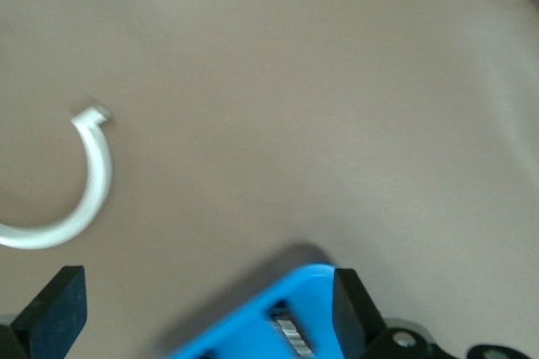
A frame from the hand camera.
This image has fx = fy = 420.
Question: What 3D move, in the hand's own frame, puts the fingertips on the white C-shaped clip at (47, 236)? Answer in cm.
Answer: It's 17.9 cm left, 6.6 cm down and 25.0 cm forward.

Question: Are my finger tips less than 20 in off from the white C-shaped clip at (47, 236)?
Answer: Yes

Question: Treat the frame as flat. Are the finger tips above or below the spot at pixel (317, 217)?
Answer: The finger tips appear below the spot at pixel (317, 217) in the frame.

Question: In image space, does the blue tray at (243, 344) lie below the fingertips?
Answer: Yes.

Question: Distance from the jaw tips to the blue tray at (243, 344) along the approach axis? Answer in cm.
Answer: The blue tray at (243, 344): 29.1 cm.

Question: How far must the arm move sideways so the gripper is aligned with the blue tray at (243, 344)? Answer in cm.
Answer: About 1.9 cm right, I think.

